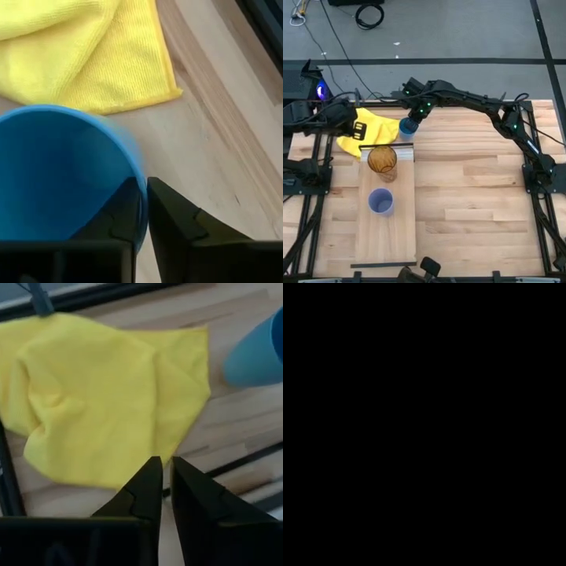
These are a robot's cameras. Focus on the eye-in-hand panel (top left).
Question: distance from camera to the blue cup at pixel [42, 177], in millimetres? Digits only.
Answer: 144

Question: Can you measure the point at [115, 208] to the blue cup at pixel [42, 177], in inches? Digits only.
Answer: 3

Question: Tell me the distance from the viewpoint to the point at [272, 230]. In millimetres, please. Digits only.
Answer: 202

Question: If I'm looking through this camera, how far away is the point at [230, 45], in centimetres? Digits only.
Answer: 22

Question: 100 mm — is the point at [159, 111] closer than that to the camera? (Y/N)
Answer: N.

